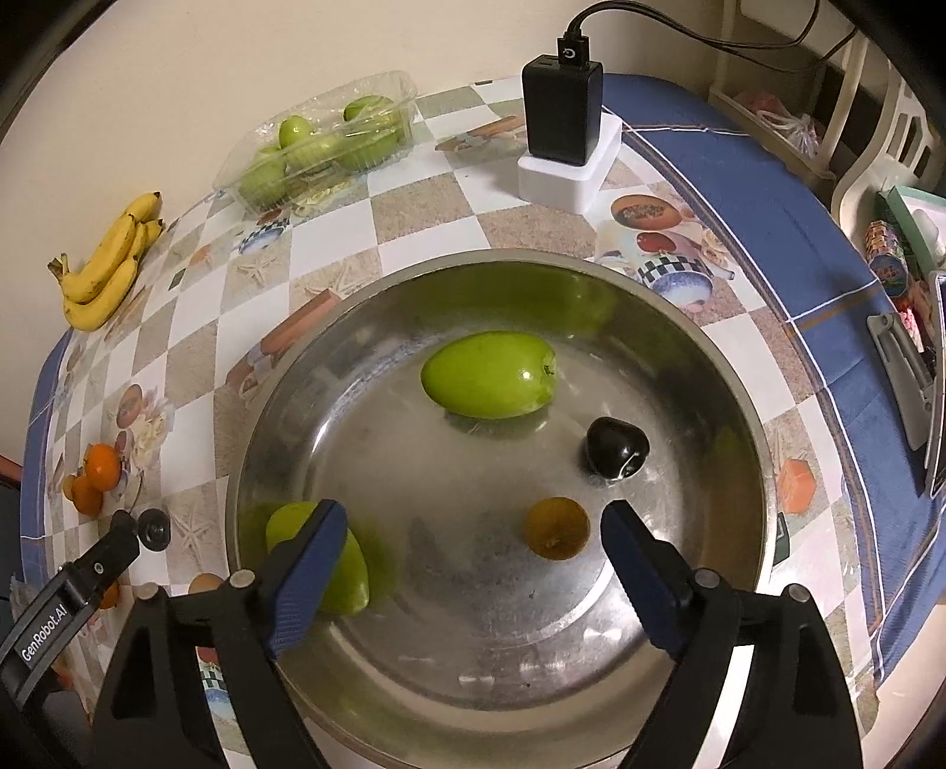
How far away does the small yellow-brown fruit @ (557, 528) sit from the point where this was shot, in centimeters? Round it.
~12 cm
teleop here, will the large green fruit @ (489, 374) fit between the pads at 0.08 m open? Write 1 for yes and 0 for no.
1
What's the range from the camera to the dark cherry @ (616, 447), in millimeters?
~132 mm
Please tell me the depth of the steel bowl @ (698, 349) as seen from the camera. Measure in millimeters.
~130 mm
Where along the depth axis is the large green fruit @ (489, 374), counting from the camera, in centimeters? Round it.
~14 cm
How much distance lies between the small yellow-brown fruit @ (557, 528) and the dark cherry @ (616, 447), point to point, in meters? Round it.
~0.04 m
